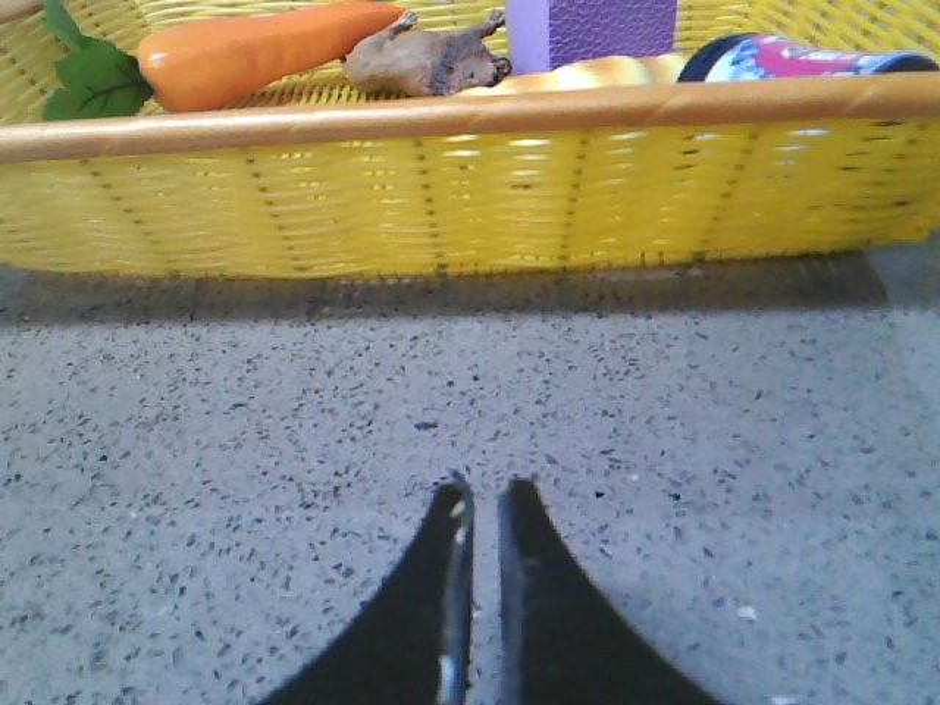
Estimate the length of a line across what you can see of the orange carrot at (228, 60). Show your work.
Physical size ~ 10.8 cm
Opposite edges: (143, 73), (358, 42)
Size in the image = sqrt((358 - 143)**2 + (73 - 42)**2) = 217 px
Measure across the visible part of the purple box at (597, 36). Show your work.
Physical size ~ 8.0 cm
Opposite edges: (508, 36), (673, 36)
Size in the image = 673 - 508 = 165 px
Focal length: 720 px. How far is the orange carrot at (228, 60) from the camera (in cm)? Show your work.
Distance = focal length * physical size / size in the image = 720 * 10.8 / 217 = 35.8 cm
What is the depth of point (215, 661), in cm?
14.7
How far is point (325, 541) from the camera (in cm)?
16.9
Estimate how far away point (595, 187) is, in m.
0.197
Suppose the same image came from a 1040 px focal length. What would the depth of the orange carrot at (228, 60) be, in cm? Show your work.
Distance = focal length * physical size / size in the image = 1040 * 10.8 / 217 = 51.8 cm
